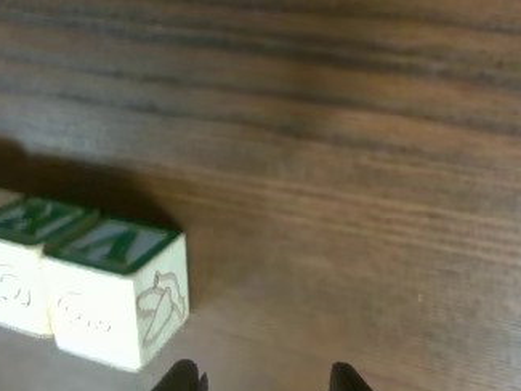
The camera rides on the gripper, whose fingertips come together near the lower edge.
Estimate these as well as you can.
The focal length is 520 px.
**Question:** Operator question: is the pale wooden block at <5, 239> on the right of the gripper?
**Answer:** No.

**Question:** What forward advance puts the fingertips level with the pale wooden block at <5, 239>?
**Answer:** Around 2 inches forward.

